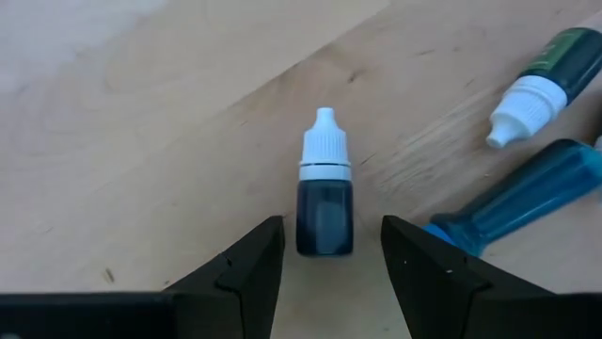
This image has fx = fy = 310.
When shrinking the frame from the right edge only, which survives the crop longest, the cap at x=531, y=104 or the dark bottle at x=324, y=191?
The dark bottle
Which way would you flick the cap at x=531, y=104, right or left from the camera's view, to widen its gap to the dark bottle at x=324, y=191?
Right
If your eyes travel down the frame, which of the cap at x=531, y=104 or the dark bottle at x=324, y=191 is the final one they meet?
The dark bottle
